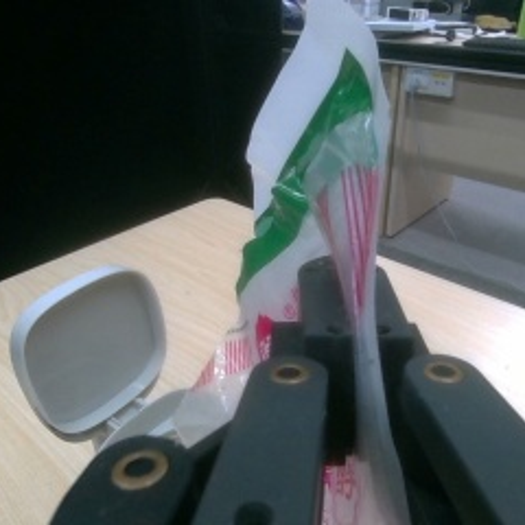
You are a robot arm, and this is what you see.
Looking at the picture, what's the actual width of the lid at <88, 333>?
A. 3.0 inches
B. 10.4 inches
C. 5.6 inches
A
